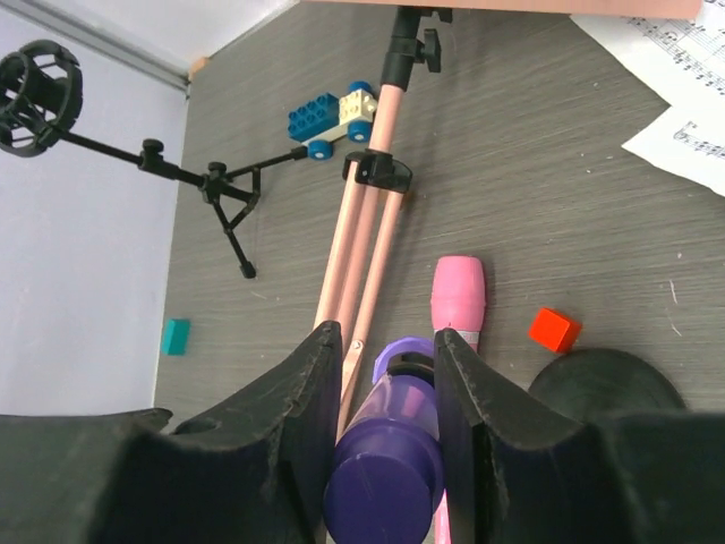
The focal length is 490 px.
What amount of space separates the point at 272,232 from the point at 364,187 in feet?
0.801

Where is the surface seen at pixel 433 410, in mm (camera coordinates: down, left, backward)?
(37, -19, -129)

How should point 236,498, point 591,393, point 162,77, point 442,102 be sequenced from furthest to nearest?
point 162,77 → point 442,102 → point 591,393 → point 236,498

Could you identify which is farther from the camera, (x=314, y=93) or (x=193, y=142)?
(x=193, y=142)

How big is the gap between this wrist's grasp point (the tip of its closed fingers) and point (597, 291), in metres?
0.258

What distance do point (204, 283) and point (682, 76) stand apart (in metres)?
0.625

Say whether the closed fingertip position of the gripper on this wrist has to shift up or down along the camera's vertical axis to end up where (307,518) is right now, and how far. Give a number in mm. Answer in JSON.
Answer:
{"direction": "down", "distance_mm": 27}

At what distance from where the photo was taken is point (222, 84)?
79.7 cm

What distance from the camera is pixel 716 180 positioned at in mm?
273

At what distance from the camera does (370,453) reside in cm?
10.2

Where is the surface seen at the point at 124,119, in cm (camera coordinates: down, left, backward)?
(-26.0, 40.5, -86.7)

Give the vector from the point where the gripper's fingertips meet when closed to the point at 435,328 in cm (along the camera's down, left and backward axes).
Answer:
(2.6, -5.2, -24.9)

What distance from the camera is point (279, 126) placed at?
2.191 ft

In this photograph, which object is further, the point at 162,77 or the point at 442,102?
the point at 162,77

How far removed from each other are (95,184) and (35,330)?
0.246 metres

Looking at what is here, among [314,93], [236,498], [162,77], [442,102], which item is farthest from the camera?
[162,77]

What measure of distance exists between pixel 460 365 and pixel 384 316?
0.377 meters

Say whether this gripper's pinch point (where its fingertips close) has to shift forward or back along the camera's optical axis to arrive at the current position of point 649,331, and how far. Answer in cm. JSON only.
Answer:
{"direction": "forward", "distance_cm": 16.9}

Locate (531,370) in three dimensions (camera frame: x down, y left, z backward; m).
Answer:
(0.076, -0.132, -0.371)

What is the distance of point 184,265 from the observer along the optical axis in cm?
78.2

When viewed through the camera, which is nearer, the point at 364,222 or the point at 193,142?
the point at 364,222

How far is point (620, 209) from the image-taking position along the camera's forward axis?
0.345 meters

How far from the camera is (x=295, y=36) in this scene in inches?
26.75

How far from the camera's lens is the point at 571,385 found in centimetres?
32.0

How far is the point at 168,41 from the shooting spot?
84.4 cm

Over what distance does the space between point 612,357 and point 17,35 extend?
0.911m

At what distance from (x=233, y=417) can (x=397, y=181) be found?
1.139ft
